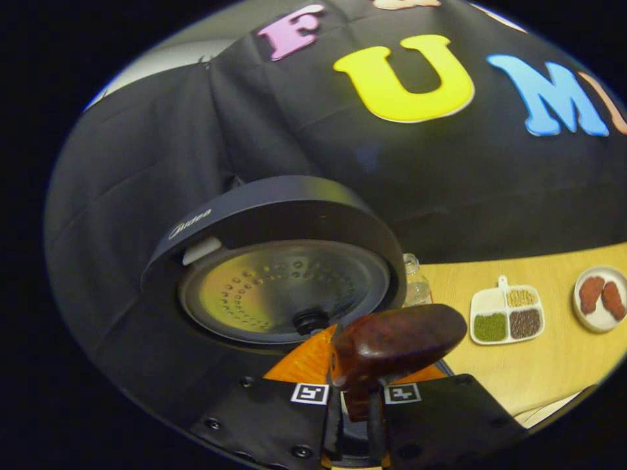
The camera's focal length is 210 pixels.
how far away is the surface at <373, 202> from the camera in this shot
55.6 cm
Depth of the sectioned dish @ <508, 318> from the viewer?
23.7 cm
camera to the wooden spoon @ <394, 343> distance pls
5.3 cm
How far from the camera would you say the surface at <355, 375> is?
5.9 cm
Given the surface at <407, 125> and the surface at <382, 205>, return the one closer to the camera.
The surface at <407, 125>
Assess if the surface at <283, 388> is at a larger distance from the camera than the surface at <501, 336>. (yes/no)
No
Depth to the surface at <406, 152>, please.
43.8 cm
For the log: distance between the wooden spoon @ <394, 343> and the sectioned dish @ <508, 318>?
41.2 cm
